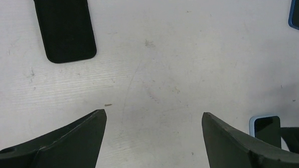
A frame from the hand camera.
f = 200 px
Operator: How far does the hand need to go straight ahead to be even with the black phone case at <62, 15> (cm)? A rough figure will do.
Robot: 21 centimeters along the approach axis.
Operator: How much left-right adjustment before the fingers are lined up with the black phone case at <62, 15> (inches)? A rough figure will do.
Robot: Around 6 inches to the left.
